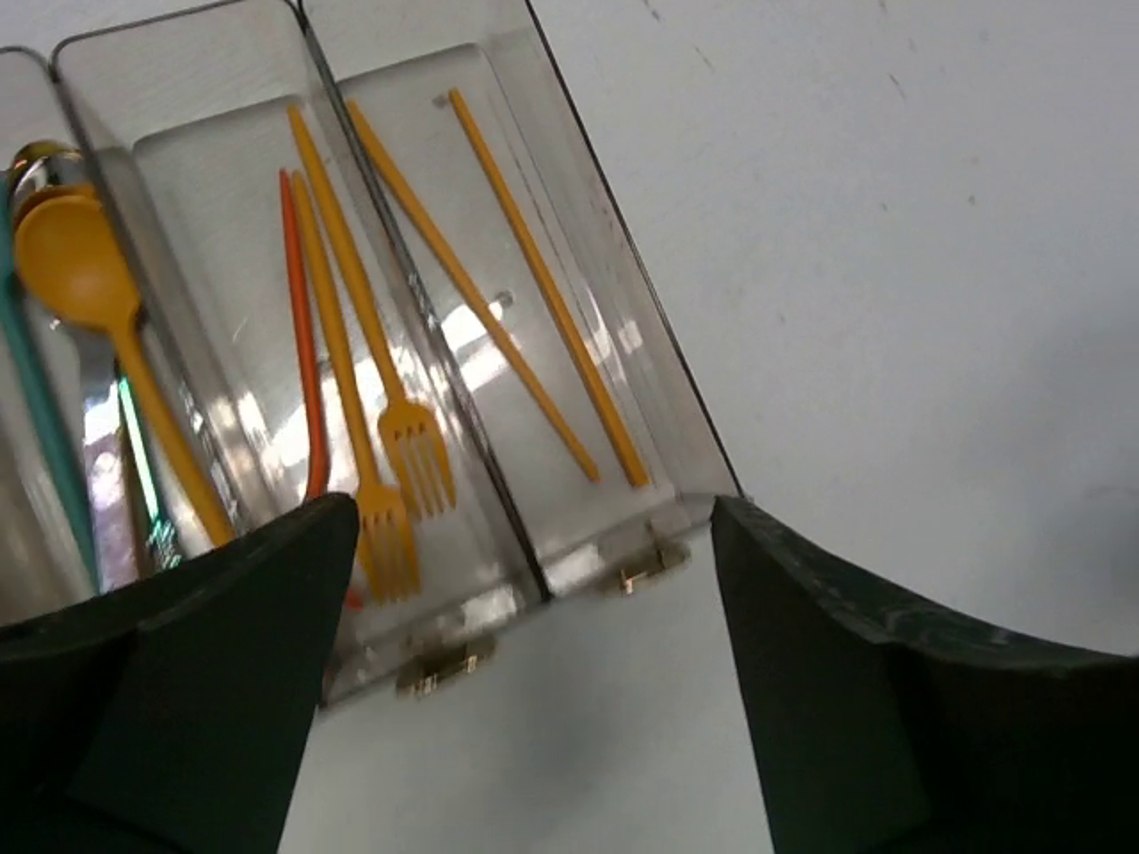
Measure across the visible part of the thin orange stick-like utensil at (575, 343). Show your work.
Physical size ~ 18.8 cm
Edges: (455, 89), (642, 485)
Size in the image = sqrt((642 - 455)**2 + (485 - 89)**2) = 438 px
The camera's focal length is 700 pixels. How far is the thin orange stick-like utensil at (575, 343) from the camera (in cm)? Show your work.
Distance = focal length * physical size / size in the image = 700 * 18.8 / 438 = 30.0 cm
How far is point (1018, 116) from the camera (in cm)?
36.0
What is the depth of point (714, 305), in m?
0.32
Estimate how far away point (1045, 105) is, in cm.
36.4
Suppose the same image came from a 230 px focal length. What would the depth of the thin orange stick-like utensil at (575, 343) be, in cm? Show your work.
Distance = focal length * physical size / size in the image = 230 * 18.8 / 438 = 9.9 cm
